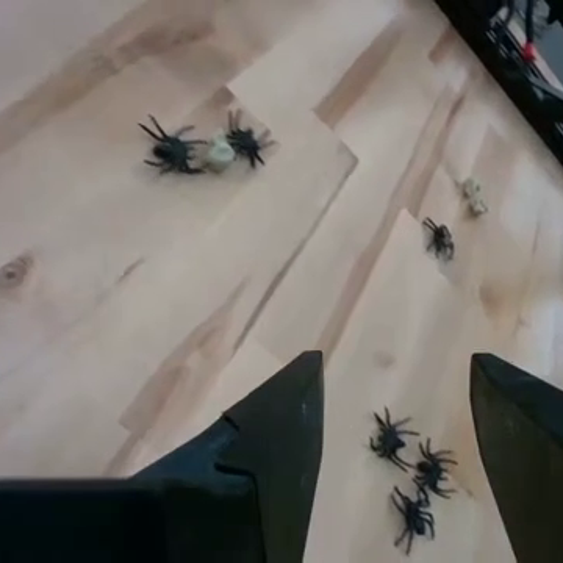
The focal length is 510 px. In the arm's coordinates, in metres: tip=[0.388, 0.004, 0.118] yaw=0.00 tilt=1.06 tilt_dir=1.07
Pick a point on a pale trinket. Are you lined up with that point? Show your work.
Pale trinket: at (476, 194)
Spot straight below the gripper: (170, 458)
Gap right in the image ~ 0.211 m
Gap up in the image ~ 0.236 m
Image right, in the arm's axes = (cos(yaw), sin(yaw)) = (cos(0.00), sin(0.00)) = (1.000, 0.000)
Image up, in the arm's axes = (-sin(yaw), cos(yaw)) = (0.000, 1.000)
Move = gap right * image right + gap up * image up = 0.211 * (1.000, 0.000) + 0.236 * (0.000, 1.000) = (0.211, 0.236) m
Target = tip + move = (0.388, 0.004) + (0.211, 0.236) = (0.599, 0.240) m
Length of the move = sqrt(0.211**2 + 0.236**2) = 0.317 m
Lined up (within 0.02 m)? 0.317 >= 0.02, so no
